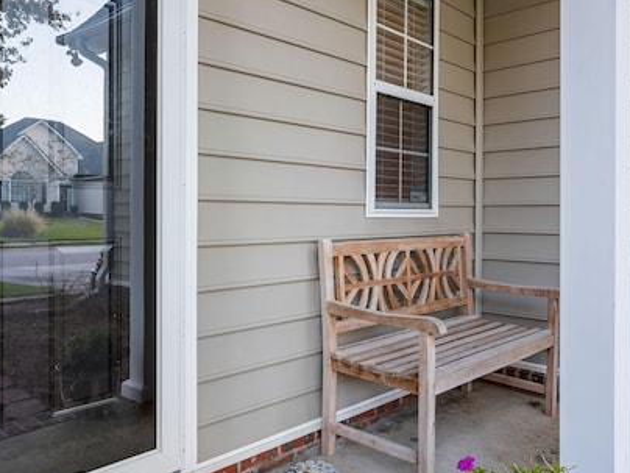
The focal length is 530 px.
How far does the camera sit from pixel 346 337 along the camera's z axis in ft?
8.93

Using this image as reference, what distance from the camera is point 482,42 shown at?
3.55 m

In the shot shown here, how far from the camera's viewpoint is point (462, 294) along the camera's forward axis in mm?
3241

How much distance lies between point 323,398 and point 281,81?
4.80 feet

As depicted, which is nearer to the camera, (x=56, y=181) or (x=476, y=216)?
(x=56, y=181)

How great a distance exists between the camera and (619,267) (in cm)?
139

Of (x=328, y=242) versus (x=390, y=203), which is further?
(x=390, y=203)

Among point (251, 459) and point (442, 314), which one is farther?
point (442, 314)

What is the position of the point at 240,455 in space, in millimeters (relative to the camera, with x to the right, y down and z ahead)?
(-302, 901, 2244)

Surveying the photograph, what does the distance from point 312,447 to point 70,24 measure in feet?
6.61

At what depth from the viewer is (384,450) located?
2.25m

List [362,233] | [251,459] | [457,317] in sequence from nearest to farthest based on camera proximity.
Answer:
[251,459], [362,233], [457,317]

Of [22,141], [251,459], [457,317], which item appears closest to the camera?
[22,141]

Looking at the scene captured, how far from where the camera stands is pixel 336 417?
101 inches

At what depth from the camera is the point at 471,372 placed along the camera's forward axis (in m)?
2.32

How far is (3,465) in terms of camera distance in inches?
66.0

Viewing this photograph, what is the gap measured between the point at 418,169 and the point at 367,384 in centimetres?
130

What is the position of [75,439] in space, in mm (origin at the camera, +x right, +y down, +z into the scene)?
(-792, 672, 1823)

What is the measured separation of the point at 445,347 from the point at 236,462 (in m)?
1.09

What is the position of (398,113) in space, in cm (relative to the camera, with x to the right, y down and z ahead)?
(49, -71, 304)

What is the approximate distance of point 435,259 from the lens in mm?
3099

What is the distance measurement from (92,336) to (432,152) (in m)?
2.21

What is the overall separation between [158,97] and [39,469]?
1.30 m
